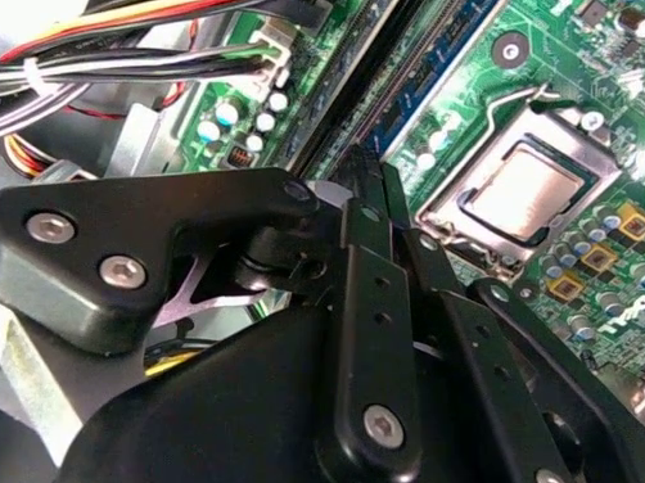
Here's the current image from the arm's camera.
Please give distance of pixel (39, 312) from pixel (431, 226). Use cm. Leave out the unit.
15.3
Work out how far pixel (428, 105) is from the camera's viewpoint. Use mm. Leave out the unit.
173
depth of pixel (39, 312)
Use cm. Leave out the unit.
7.4
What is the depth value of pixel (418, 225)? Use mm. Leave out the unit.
201
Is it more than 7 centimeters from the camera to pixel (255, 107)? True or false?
true
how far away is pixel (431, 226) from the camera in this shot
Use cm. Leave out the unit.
20.1
